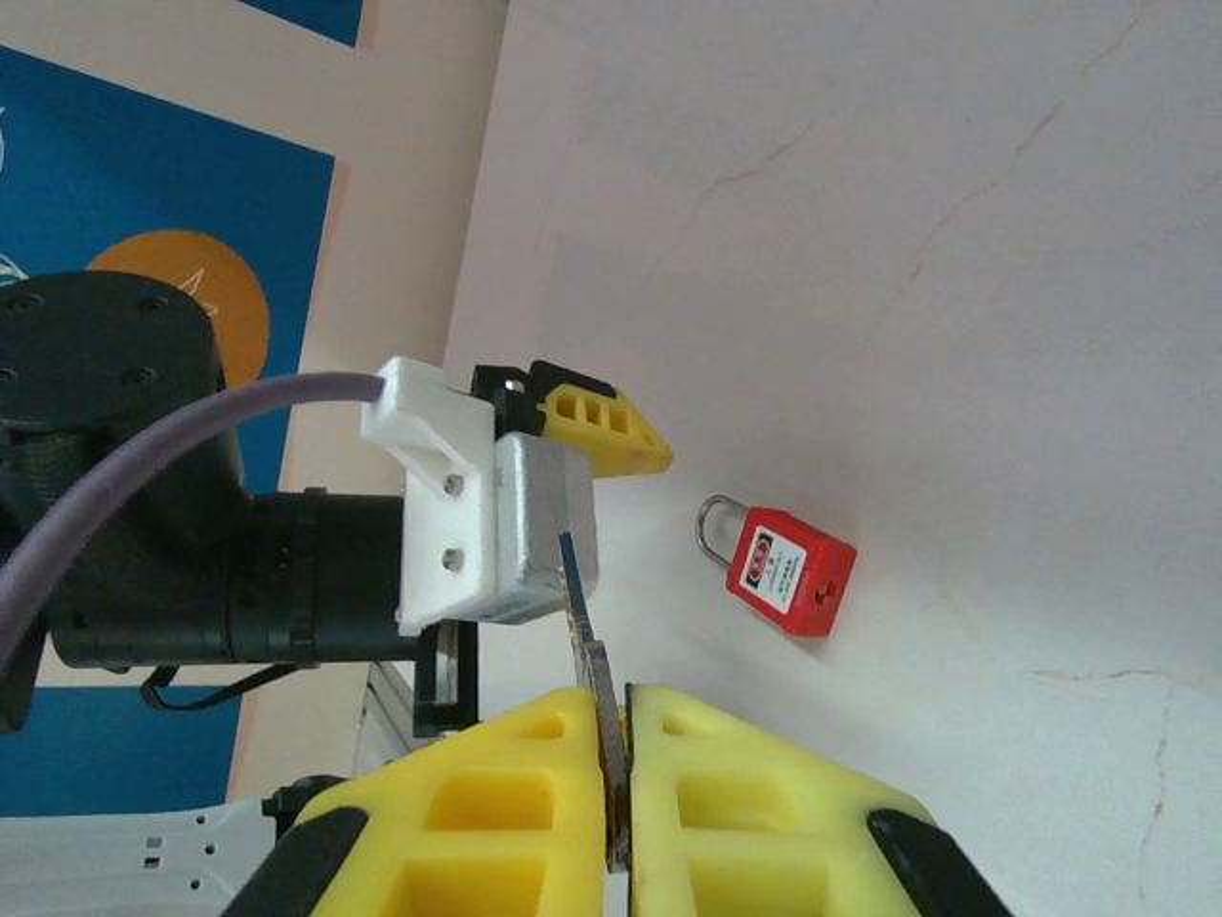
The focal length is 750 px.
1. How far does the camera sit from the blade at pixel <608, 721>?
8.0 centimetres.
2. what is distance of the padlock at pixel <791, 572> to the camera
29.2 centimetres.
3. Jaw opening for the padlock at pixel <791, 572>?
4.0 centimetres.
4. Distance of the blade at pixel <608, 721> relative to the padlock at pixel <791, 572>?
22.4 centimetres.
